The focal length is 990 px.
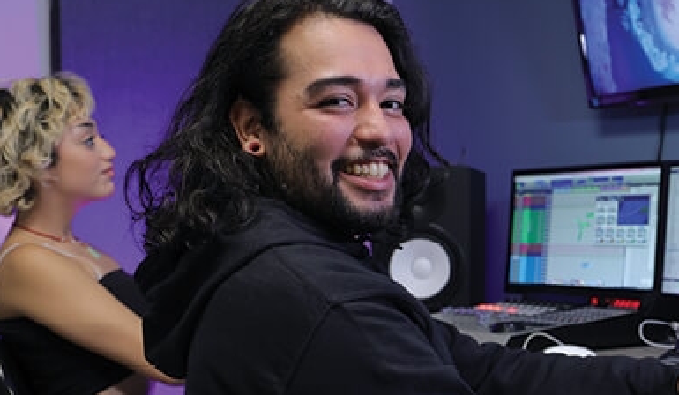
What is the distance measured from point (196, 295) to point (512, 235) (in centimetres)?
152

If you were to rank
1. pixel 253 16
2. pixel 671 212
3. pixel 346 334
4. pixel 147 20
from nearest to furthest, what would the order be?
1. pixel 346 334
2. pixel 253 16
3. pixel 671 212
4. pixel 147 20

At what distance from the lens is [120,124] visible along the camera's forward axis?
3056 mm

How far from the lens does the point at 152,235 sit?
119cm

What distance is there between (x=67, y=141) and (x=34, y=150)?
8 cm

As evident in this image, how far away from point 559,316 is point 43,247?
1023 mm

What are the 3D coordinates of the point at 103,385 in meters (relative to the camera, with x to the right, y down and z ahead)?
(-0.42, 0.34, 1.85)

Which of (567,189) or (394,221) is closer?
(394,221)

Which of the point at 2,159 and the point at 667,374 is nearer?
the point at 667,374

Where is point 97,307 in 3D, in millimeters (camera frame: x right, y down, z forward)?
(-429, 199, 1840)

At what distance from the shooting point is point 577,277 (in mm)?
2265

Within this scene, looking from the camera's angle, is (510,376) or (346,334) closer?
(346,334)

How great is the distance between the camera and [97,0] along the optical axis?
9.92 feet

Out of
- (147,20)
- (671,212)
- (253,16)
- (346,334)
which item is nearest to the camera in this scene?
(346,334)

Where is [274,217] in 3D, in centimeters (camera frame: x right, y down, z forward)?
(-7, 2, 109)

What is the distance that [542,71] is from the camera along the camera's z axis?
270 cm

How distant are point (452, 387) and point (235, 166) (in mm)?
399

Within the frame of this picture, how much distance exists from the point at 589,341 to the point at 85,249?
1.14 metres

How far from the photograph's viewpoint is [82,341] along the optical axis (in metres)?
1.83

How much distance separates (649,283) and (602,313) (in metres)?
0.15

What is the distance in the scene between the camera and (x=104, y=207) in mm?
3057

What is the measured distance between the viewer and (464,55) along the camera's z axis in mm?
3046

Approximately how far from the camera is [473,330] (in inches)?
79.7
